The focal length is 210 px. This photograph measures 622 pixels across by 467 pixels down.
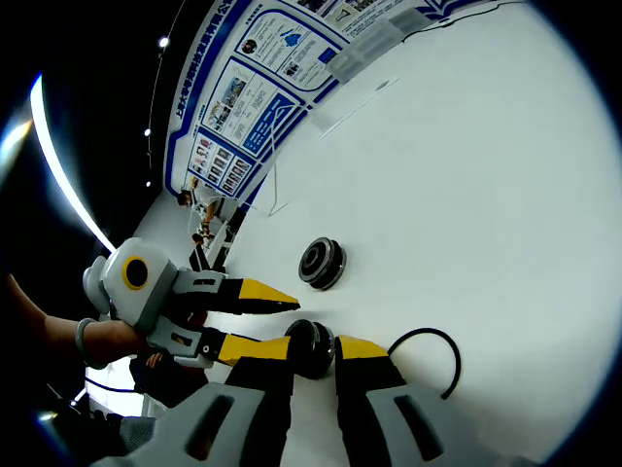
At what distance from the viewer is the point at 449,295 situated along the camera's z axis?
0.085m

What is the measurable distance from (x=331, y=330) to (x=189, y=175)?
4101 mm

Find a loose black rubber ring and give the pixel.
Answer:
[428, 361]

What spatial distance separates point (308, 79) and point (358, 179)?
213.8cm

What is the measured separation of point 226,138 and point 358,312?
3027 millimetres

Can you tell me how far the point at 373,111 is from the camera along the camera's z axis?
0.295 metres

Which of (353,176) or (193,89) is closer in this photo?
(353,176)

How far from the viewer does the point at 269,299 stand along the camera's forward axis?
0.144 meters

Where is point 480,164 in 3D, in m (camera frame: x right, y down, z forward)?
(0.110, -0.050, 0.097)

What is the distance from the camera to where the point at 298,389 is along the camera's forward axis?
12.7 cm

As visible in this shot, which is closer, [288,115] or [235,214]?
[288,115]

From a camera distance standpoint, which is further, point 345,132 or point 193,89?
point 193,89

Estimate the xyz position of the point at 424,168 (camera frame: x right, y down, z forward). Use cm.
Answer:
(8.8, -5.8, 14.2)

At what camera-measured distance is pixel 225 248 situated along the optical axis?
2.065m

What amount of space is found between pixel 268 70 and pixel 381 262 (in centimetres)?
236.0

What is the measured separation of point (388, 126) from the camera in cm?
22.6

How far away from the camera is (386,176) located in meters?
0.179

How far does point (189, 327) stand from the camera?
0.135 meters
